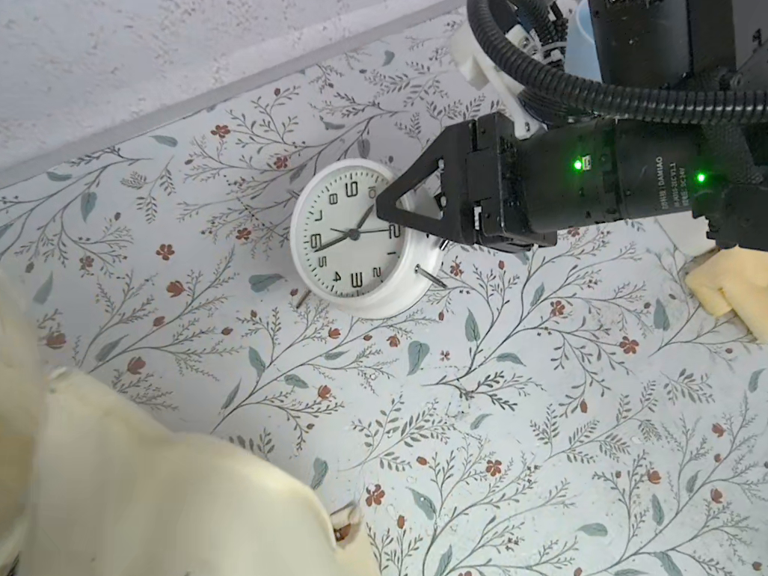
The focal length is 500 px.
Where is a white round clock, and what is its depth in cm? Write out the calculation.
Pixel: (367, 262)
Edges: (314, 176), (402, 310)
Size in the image = √((402 - 314)² + (310 - 176)²) = 160 px
Real size ≈ 11.6 cm
Depth = focal length · real size / size in the image = 500 · 11.6 / 160 = 36.2 cm
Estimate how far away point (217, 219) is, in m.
0.48
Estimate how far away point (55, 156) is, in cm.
49.5
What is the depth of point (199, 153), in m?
0.51
